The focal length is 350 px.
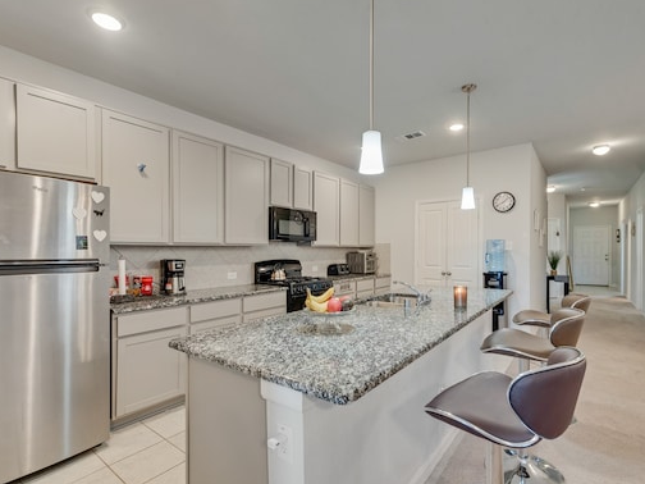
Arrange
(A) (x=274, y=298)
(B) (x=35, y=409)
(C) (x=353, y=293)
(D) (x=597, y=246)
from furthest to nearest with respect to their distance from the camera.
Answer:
(D) (x=597, y=246) → (C) (x=353, y=293) → (A) (x=274, y=298) → (B) (x=35, y=409)

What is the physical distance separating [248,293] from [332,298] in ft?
4.89

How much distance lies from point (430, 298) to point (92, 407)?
2337 mm

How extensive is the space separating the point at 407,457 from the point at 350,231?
363cm

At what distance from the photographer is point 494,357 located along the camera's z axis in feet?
10.0

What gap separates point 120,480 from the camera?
77.5 inches

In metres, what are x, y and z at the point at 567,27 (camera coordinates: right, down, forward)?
(1.49, -1.30, 2.04)

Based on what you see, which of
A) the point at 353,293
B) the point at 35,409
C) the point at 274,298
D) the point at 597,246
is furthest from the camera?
the point at 597,246

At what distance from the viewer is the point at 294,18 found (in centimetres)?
205

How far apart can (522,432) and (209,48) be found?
2711mm

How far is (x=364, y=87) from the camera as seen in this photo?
2845mm

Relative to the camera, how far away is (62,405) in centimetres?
210

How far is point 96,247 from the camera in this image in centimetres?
225

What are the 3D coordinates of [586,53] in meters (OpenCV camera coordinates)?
(1.81, -1.29, 2.29)

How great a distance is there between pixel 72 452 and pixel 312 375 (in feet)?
6.59

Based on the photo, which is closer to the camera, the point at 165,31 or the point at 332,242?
the point at 165,31

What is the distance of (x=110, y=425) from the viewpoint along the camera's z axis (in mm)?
2475

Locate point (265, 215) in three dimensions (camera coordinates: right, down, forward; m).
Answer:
(-0.62, -0.29, 3.85)

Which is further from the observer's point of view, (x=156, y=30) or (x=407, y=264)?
(x=407, y=264)

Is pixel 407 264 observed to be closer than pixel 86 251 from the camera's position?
No

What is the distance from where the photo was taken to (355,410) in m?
1.33

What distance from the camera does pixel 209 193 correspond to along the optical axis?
3.32 meters

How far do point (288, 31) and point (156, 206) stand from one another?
67.7 inches
